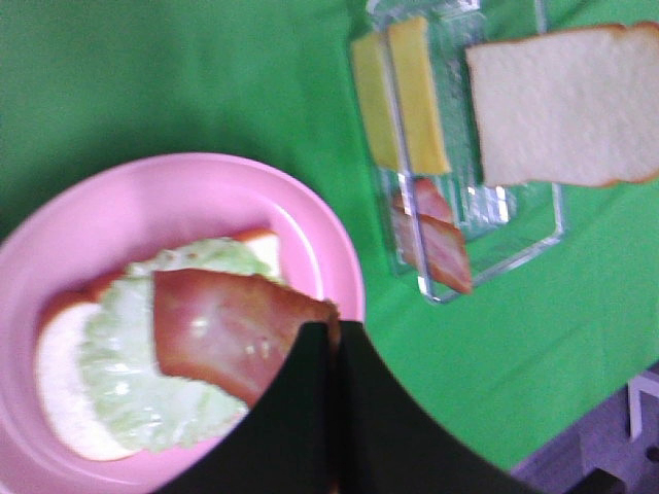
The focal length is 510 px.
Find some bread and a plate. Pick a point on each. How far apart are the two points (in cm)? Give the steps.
Bread: pixel (566, 100), depth ≈ 32.4 cm
Plate: pixel (145, 206), depth ≈ 26.8 cm
Offset across the image ≈ 25.6 cm
Depth offset = 32.4 − 26.8 = 5.6 cm
Distance = √(offset across the image² + depth offset²) = √(25.6² + 5.6²) = 26.2 cm
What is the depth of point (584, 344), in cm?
49.7
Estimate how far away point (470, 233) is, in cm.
40.1
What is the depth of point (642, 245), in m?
0.52
